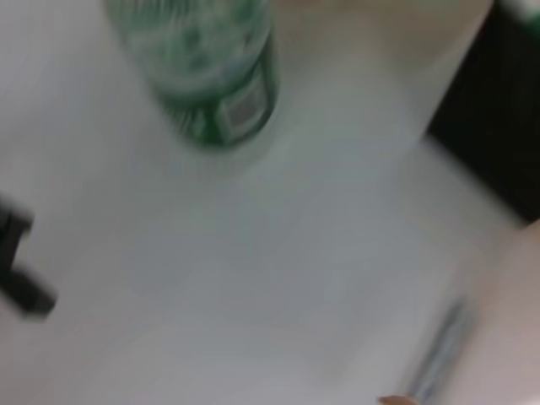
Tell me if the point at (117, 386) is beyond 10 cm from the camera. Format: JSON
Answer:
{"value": true}
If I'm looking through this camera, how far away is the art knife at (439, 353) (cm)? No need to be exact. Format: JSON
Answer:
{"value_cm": 26}
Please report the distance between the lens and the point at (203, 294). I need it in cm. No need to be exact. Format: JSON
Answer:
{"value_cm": 28}
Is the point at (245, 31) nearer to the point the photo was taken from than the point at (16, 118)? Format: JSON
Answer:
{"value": true}
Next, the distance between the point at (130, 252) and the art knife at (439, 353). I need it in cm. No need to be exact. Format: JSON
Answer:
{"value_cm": 17}
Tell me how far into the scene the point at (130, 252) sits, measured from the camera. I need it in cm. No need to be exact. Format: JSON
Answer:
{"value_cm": 29}
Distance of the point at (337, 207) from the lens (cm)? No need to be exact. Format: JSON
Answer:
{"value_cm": 29}
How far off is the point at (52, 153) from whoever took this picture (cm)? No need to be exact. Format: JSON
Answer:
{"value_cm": 31}
